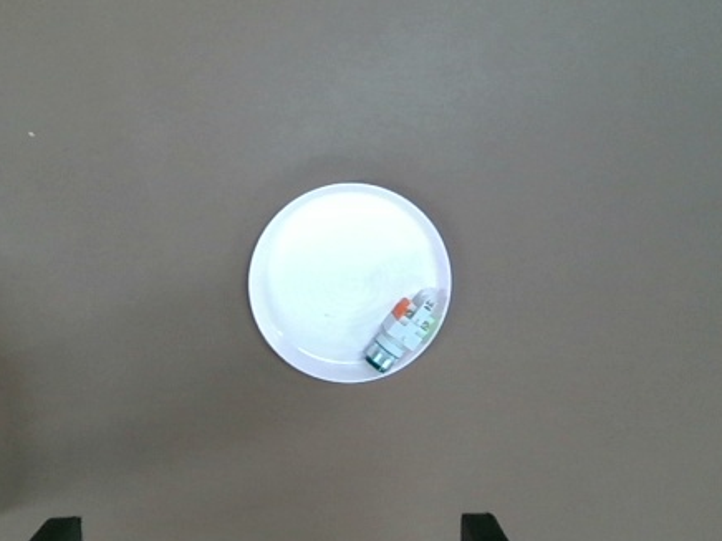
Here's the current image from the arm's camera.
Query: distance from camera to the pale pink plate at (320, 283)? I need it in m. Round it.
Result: I'd say 0.59m.
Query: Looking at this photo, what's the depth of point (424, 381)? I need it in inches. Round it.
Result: Looks like 24in.
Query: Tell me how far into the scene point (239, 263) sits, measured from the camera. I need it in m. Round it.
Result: 0.59m.
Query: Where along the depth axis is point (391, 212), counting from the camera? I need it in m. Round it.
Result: 0.59m, roughly.
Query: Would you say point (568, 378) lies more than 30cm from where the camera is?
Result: yes
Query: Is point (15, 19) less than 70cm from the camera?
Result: yes
